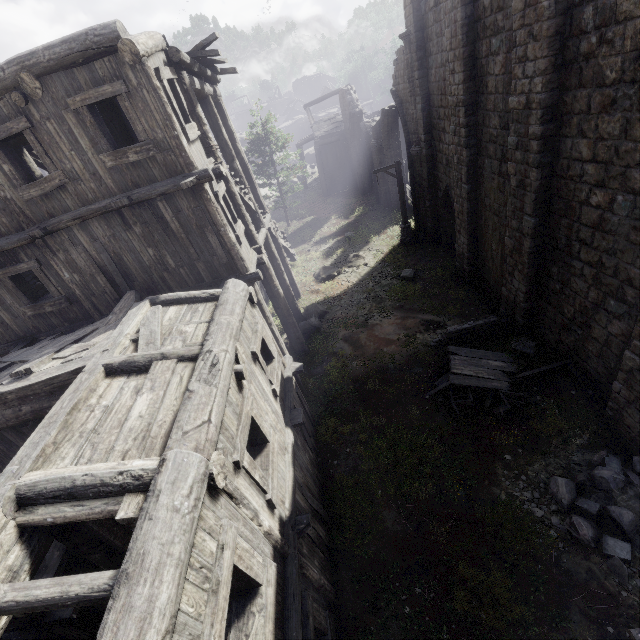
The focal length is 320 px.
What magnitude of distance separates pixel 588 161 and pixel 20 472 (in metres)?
11.6

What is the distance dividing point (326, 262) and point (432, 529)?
16016mm

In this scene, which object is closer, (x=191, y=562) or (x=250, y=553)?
(x=191, y=562)

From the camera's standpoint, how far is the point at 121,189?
7.92m

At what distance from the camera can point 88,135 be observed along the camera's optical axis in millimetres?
7285

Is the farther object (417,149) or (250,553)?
(417,149)

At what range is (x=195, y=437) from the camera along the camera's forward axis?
383 centimetres

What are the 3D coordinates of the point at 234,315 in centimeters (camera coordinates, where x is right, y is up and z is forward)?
(-162, 9, 607)

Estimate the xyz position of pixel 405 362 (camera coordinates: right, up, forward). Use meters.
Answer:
(3.18, -1.58, 11.91)

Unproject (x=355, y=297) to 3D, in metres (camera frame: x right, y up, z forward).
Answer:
(1.85, 1.17, 16.67)

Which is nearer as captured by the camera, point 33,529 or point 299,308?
point 33,529

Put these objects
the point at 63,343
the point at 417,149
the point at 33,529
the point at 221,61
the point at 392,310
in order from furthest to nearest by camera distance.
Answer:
1. the point at 417,149
2. the point at 392,310
3. the point at 221,61
4. the point at 63,343
5. the point at 33,529

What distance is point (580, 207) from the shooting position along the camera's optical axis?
25.5ft

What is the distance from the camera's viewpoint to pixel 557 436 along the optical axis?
8.49 metres

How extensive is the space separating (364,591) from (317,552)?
1.35m

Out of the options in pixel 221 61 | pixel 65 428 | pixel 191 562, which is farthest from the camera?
pixel 221 61

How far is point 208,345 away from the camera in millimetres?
5172

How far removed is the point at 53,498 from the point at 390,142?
24.2 m

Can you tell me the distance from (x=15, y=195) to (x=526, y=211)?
1350cm

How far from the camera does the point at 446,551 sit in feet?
22.6

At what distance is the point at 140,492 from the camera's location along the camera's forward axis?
12.2 feet

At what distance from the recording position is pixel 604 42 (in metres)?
6.13

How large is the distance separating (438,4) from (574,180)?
377 inches
